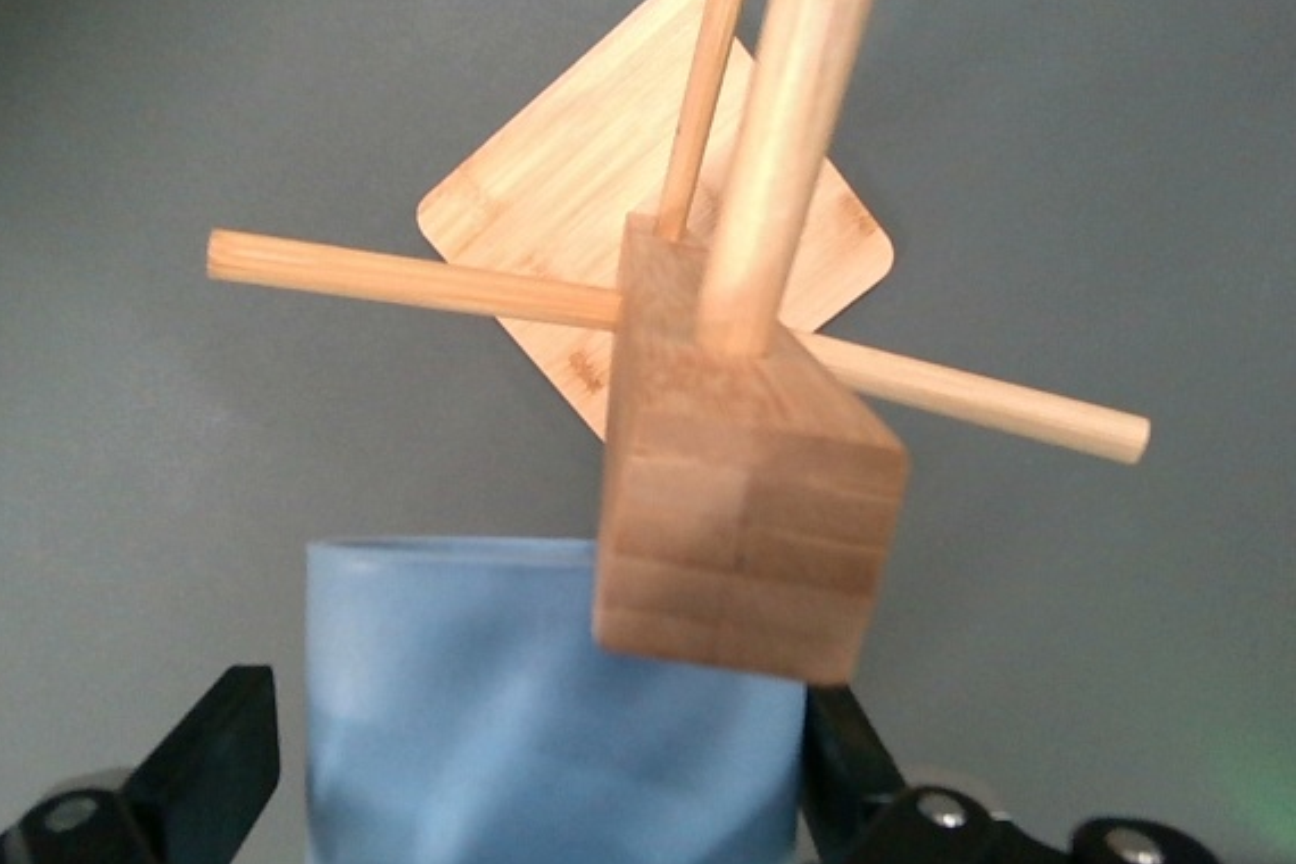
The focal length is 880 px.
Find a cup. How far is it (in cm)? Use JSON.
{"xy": [501, 769], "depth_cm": 11.7}
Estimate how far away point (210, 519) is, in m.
0.456
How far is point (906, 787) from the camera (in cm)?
11.2
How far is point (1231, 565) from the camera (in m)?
0.435
